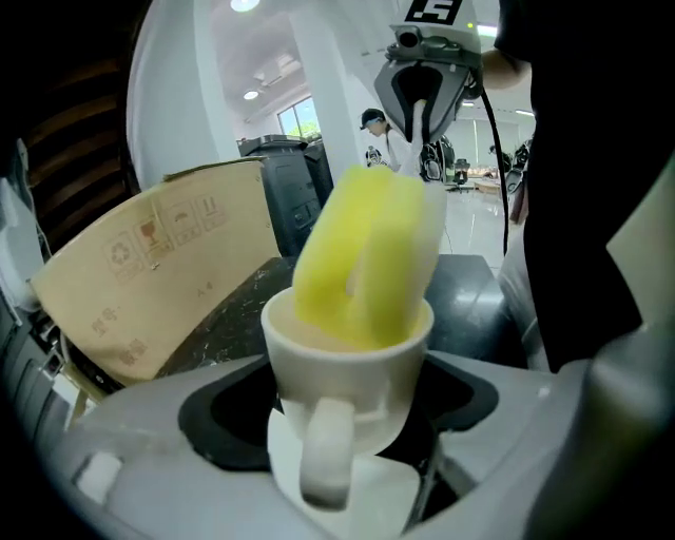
Is distance camera to pixel x=359, y=393 smaller than 5 cm? Answer yes or no.
No.
What's the depth of pixel x=215, y=198 in this frame?
24.9 cm.
does pixel x=307, y=198 sit further than 51 cm away from the lens
Answer yes or no.
Yes.
depth of pixel x=247, y=203
32.4 cm.
Say how far pixel x=204, y=203 is from pixel x=247, y=203.
10.6 cm.
What's the depth of pixel x=332, y=375 in this frame?
7.3 cm.
Is pixel x=204, y=203 further back in the scene than pixel x=471, y=375? Answer yes or no.
Yes.
